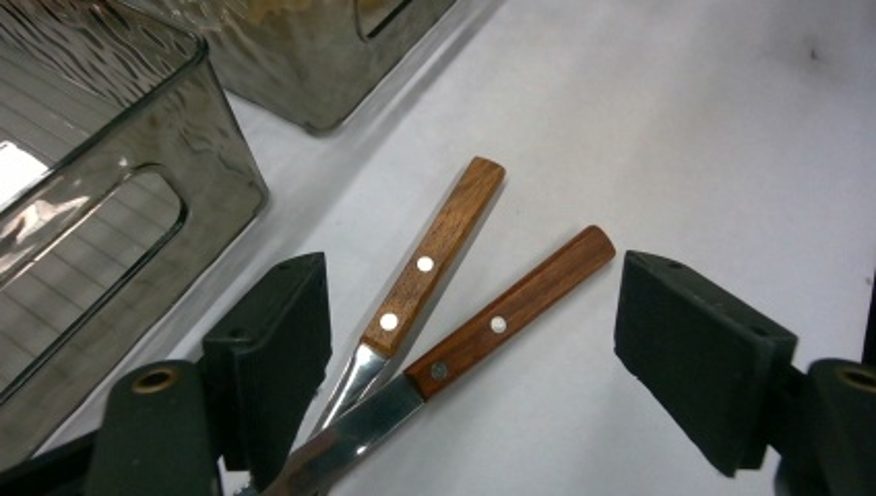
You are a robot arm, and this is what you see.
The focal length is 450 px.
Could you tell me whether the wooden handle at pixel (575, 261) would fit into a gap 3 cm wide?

Yes.

